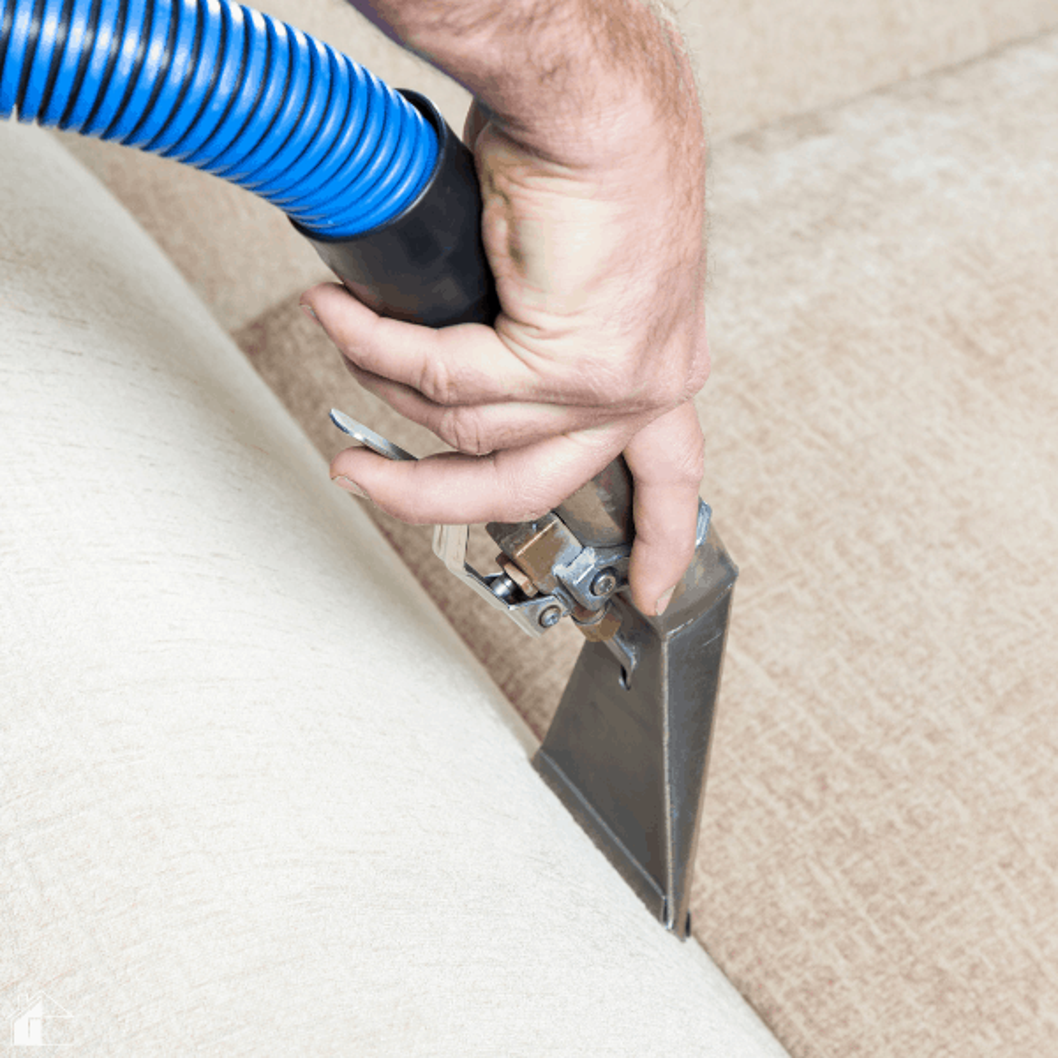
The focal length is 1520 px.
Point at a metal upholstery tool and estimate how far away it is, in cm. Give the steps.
Pixel: (573, 572)
Edge pixels: (404, 92), (686, 931)
Span in the image = √((686 − 404)² + (931 − 92)²) = 885 px
Actual span ≈ 27.0 cm
Distance = focal length × actual span / span in the image = 1520 × 27.0 / 885 = 46.4 cm
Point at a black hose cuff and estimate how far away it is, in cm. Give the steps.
Pixel: (424, 245)
Edge pixels: (402, 318), (455, 134)
Span in the image = √((455 − 402)² + (318 − 134)²) = 191 px
Actual span ≈ 4.4 cm
Distance = focal length × actual span / span in the image = 1520 × 4.4 / 191 = 35.0 cm
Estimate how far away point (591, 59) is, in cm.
32.2
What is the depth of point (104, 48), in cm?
30.1
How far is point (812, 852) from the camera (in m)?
0.522
